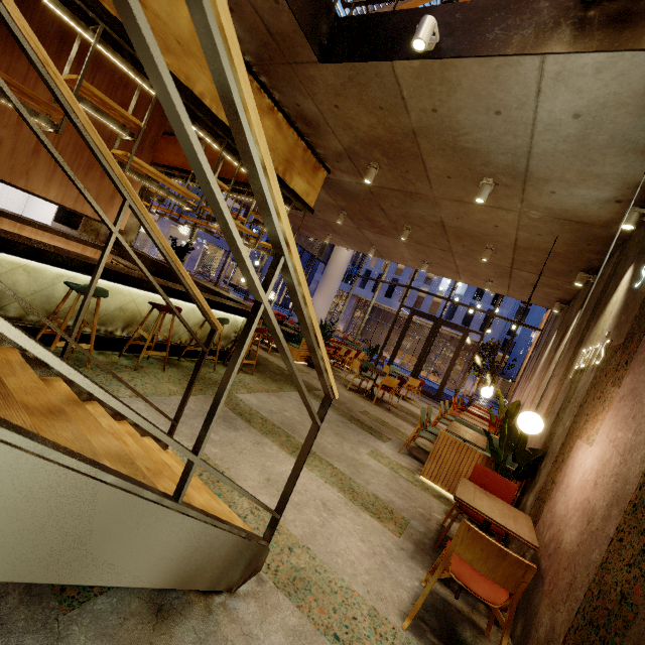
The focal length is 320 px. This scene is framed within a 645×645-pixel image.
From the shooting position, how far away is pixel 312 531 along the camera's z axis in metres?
2.75

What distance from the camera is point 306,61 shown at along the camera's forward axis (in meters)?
4.14

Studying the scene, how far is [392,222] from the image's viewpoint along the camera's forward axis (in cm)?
844

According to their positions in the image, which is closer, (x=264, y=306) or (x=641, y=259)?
(x=264, y=306)

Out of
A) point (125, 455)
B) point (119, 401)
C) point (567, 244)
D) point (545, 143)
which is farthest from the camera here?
point (567, 244)

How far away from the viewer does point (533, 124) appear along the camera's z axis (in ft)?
11.8

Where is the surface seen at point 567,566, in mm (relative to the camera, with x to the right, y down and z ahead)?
(1608, 1601, 2113)

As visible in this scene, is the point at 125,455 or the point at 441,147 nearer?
the point at 125,455

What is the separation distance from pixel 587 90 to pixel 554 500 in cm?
378

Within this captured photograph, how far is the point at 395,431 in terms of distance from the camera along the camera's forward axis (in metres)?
6.89

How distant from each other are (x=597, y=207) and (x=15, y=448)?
6.19 metres

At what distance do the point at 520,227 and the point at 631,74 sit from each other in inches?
134

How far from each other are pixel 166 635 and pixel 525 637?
239 cm

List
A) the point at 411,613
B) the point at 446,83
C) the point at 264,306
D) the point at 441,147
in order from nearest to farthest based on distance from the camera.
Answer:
the point at 264,306 < the point at 411,613 < the point at 446,83 < the point at 441,147

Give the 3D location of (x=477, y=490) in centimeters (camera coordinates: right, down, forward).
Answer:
(148, 160, 308)

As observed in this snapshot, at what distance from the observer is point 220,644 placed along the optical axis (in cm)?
164

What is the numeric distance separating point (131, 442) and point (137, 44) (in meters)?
1.84

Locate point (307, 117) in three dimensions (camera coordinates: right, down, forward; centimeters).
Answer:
(-24, -341, 536)

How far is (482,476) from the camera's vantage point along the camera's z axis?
3.67m

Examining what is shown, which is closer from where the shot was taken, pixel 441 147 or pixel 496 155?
pixel 496 155

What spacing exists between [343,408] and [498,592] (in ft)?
15.7

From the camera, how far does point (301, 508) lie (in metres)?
2.99

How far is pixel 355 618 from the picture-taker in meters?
2.11
